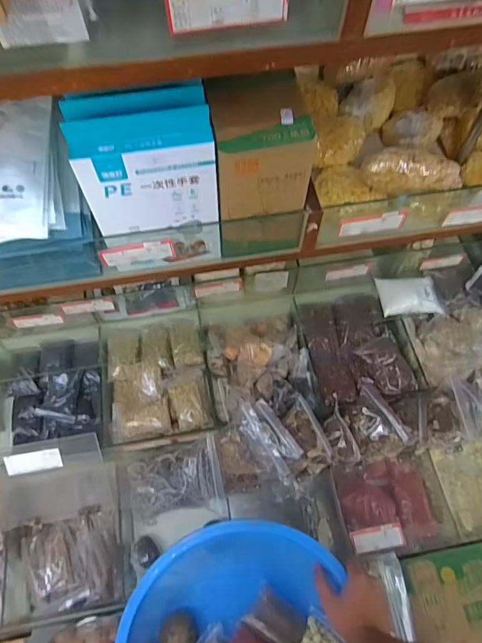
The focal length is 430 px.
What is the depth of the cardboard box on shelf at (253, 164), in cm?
54.4
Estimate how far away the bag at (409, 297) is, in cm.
86.0
